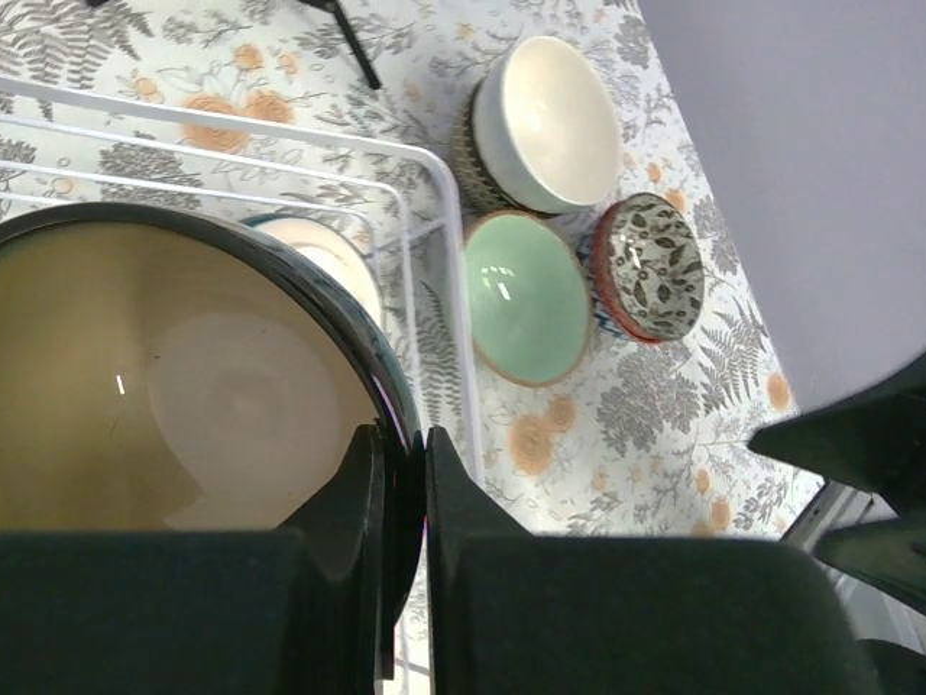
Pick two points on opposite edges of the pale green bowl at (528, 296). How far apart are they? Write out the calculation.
Physical size: about 11.9 cm
Edges: (521, 213), (536, 386)
Size in the image = sqrt((536 - 521)^2 + (386 - 213)^2) = 174 px
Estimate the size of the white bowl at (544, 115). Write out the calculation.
Physical size: about 11.1 cm
Edges: (517, 45), (572, 210)
Size in the image = sqrt((572 - 517)^2 + (210 - 45)^2) = 174 px
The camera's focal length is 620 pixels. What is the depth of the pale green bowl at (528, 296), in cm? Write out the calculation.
Depth = focal length * physical size / size in the image = 620 * 11.9 / 174 = 42.4 cm
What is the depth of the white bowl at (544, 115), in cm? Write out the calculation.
Depth = focal length * physical size / size in the image = 620 * 11.1 / 174 = 39.6 cm
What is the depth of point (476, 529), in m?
0.08
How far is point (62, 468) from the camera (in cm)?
16.7
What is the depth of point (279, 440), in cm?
17.1
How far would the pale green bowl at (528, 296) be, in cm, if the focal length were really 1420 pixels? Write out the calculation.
Depth = focal length * physical size / size in the image = 1420 * 11.9 / 174 = 97.1 cm
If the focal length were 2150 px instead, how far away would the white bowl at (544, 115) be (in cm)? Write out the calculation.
Depth = focal length * physical size / size in the image = 2150 * 11.1 / 174 = 137.2 cm
